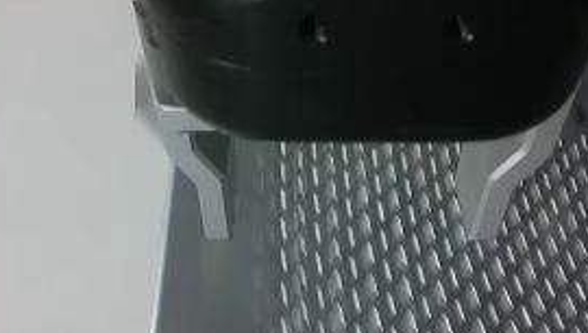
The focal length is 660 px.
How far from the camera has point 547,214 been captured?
1.392 ft

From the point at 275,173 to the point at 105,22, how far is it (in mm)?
191

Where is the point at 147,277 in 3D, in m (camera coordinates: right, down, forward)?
(-0.076, 0.058, 0.343)

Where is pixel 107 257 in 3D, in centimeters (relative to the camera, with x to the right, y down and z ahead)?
(-9.7, 4.8, 34.5)

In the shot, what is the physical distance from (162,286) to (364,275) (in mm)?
111

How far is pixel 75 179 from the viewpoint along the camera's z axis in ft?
1.216

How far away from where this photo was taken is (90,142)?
1.280 ft

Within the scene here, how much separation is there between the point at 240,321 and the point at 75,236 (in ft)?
0.323

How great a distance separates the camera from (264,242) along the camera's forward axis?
36.6 centimetres

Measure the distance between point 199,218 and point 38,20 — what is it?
0.687 ft

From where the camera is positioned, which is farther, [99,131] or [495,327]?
[99,131]

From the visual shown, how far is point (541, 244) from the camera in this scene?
0.408 meters

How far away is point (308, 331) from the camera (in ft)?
1.111

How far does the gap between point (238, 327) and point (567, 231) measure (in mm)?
223

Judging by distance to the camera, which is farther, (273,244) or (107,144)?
(107,144)

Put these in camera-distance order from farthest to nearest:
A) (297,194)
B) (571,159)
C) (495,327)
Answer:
1. (571,159)
2. (297,194)
3. (495,327)

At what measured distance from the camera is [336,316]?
34.7 cm

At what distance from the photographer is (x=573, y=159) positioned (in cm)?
46.0

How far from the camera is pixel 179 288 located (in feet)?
1.113

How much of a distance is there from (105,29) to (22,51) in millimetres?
64

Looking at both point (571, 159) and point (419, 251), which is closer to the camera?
point (419, 251)

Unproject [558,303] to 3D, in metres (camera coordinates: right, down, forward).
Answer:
(0.155, 0.080, 0.383)

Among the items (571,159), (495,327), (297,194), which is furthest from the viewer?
(571,159)
